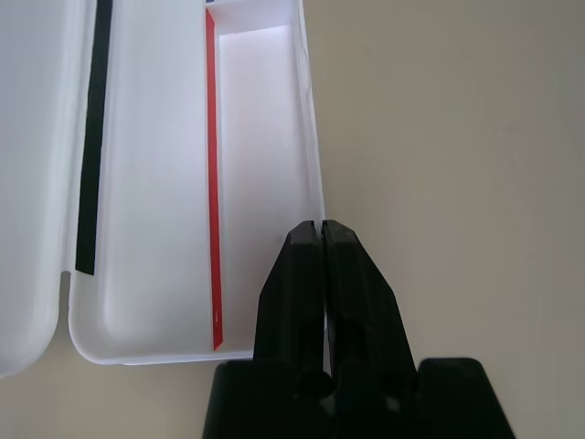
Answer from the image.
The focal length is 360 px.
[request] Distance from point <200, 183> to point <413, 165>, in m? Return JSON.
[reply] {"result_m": 0.082}
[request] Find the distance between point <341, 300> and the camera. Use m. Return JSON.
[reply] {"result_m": 0.081}
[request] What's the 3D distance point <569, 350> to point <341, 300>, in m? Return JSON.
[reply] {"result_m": 0.095}
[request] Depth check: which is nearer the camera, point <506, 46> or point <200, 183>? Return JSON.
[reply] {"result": "point <200, 183>"}
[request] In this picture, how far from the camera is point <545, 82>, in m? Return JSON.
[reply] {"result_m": 0.149}
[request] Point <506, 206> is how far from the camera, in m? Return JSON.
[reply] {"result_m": 0.136}
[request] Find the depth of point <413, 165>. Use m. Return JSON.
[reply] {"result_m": 0.140}
